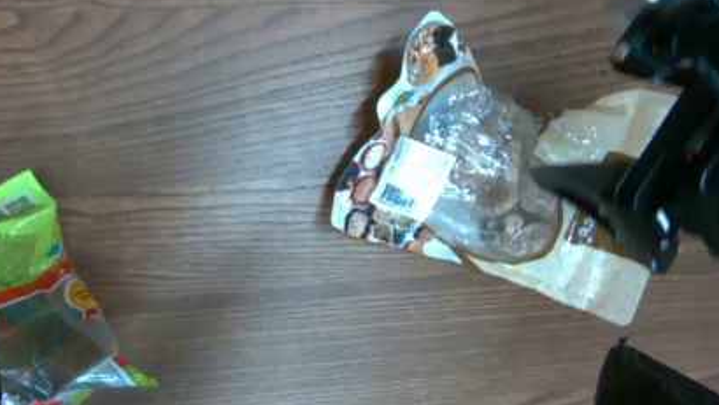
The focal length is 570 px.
Give me the depth of the surface at 714,32. Round it.
Answer:
It's 0.23 meters away.
Where along the depth axis is the surface at 467,65, counting from the camera? Round it.
Answer:
I'd estimate 0.36 meters.
Find the distance between the surface at 711,241 and the camera. Round it.
Answer:
The surface at 711,241 sits about 0.27 meters away.
What's the z-distance of the surface at 323,386 from the camera? Round it.
Answer:
About 0.39 meters.
depth of the surface at 142,130
Round it.
Answer:
I'd say 0.36 meters.
What's the 3D distance the surface at 711,241 to the surface at 142,130? Round it.
Answer:
Best guess: 0.31 meters.
